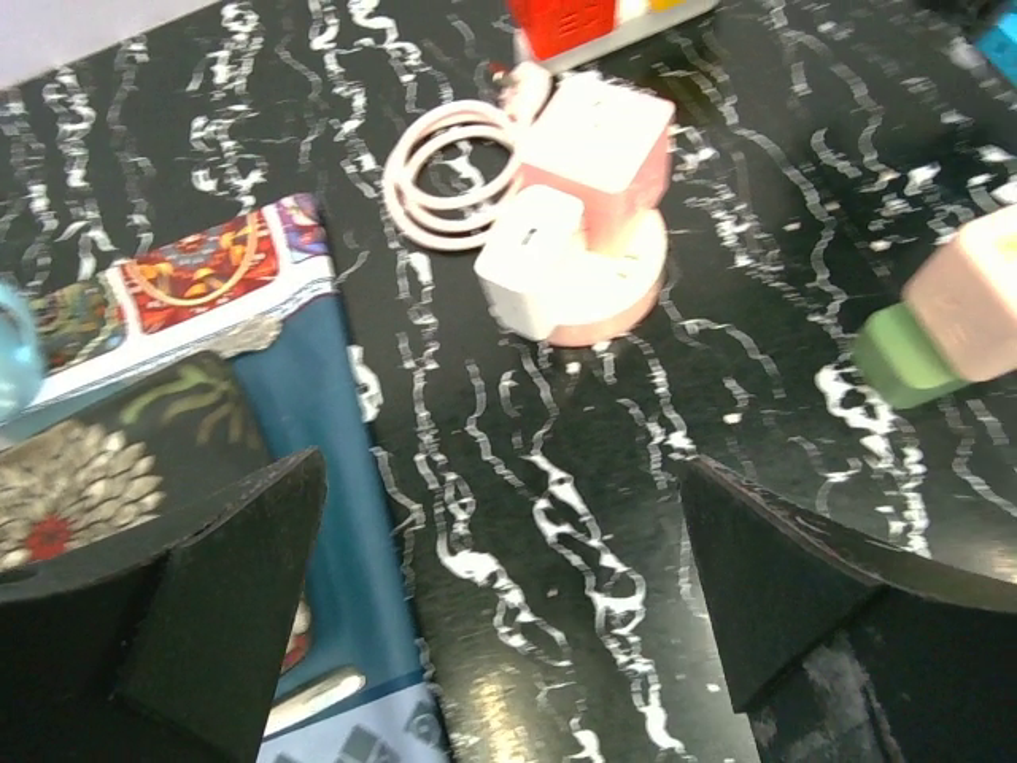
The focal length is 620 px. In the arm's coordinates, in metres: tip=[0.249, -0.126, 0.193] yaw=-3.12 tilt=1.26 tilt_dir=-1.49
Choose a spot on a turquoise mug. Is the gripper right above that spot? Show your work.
Turquoise mug: pixel (23, 366)
Spot straight below the gripper: (564, 560)
Offset right in the image: about -0.339 m
Offset up in the image: about 0.118 m
Image right, in the arm's axes = (cos(yaw), sin(yaw)) = (cos(-3.12), sin(-3.12)) = (-1.000, -0.022)
Image up, in the arm's axes = (-sin(yaw), cos(yaw)) = (0.022, -1.000)
Move = offset right * image right + offset up * image up = -0.339 * (-1.000, -0.022) + 0.118 * (0.022, -1.000) = (0.342, -0.111) m
Goal = tip + move = (0.249, -0.126) + (0.342, -0.111) = (0.591, -0.237) m
Length of the move = sqrt(0.342^2 + (-0.111)^2) = 0.360 m
Lined up (within 0.02 m)? 0.360 >= 0.02, so no
